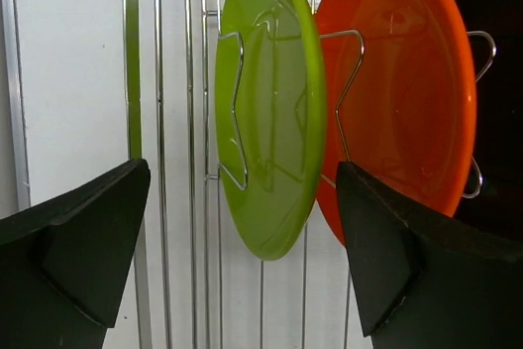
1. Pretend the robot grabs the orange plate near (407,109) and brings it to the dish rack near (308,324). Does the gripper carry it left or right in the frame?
left
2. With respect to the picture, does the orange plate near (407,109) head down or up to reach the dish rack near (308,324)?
down
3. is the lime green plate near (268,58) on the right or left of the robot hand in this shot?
right
